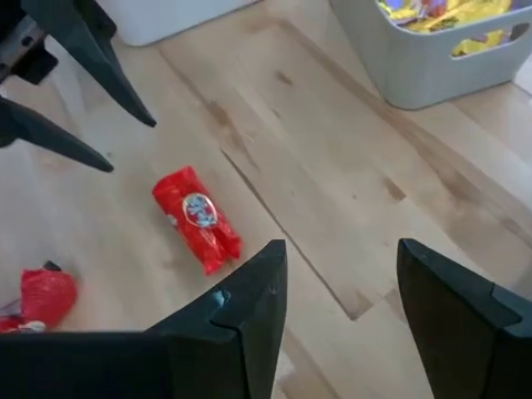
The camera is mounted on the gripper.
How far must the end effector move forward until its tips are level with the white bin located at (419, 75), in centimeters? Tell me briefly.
17.7 cm more.
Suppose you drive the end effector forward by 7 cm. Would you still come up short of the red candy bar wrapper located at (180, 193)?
yes
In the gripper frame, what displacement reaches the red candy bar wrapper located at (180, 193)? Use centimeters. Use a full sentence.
It's 11.0 cm left, 3.2 cm down and 14.9 cm forward in the gripper's frame.
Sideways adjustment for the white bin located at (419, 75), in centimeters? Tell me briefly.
It comes to 6.2 cm right.
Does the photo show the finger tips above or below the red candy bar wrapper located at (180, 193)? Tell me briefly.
The finger tips appear below the red candy bar wrapper located at (180, 193) in the photo.
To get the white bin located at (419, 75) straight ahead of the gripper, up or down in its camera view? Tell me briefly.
Shift up.
